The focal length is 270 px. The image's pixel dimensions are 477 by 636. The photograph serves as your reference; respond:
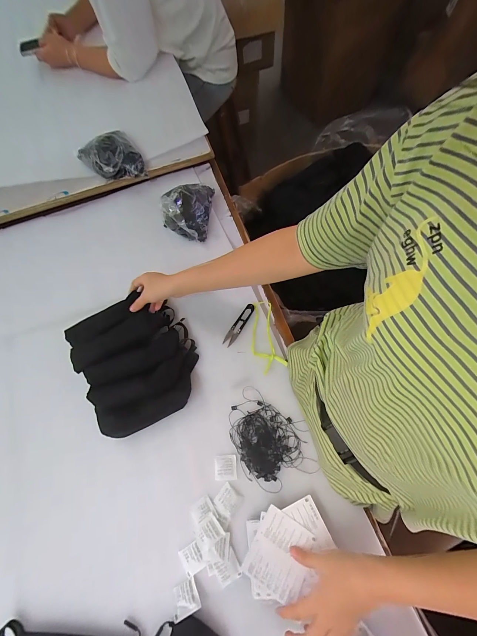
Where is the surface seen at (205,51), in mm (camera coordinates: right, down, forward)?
(-115, -921, 935)

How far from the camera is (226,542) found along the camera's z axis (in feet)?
1.482

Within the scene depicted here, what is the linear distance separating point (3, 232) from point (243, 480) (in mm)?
835

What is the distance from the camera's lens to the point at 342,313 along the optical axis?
43.6cm

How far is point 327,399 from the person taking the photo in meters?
0.361

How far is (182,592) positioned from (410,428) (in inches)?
18.22

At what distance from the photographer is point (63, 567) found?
47.4 centimetres

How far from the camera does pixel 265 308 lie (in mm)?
585

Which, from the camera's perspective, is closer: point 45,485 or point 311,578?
point 311,578

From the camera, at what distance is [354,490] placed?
0.398m

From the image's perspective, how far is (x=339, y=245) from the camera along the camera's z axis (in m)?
0.319

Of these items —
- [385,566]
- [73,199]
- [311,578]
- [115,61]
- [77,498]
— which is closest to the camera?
[385,566]

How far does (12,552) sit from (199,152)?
0.945m

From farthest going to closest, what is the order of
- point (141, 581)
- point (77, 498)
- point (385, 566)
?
1. point (77, 498)
2. point (141, 581)
3. point (385, 566)

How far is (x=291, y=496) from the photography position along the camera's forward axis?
0.472m

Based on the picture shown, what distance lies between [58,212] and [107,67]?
502 mm

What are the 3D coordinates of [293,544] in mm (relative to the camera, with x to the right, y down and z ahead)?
(87, 361, 431)

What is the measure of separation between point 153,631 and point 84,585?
0.455 feet

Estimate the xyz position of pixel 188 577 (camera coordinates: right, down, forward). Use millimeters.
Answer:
(-81, 424, 443)

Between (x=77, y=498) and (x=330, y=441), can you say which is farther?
(x=77, y=498)

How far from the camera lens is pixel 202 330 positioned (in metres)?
0.590

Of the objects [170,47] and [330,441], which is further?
[170,47]

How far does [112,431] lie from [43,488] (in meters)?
0.190
